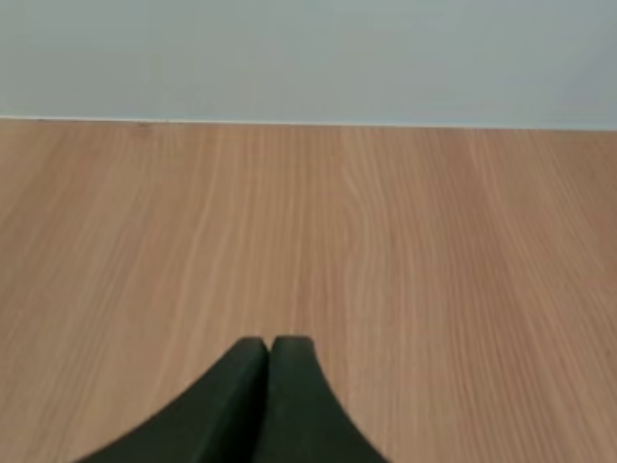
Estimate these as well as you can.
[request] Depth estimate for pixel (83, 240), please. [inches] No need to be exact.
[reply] Estimated at 13 inches.
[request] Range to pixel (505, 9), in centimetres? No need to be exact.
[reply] I'd estimate 38 centimetres.
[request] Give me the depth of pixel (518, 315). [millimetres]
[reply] I'd say 299 millimetres.
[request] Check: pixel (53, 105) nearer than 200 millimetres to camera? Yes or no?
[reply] No.
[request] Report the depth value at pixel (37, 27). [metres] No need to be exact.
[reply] 0.39 metres, roughly.
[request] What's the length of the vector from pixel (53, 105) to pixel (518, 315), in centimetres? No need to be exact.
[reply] It comes to 32 centimetres.
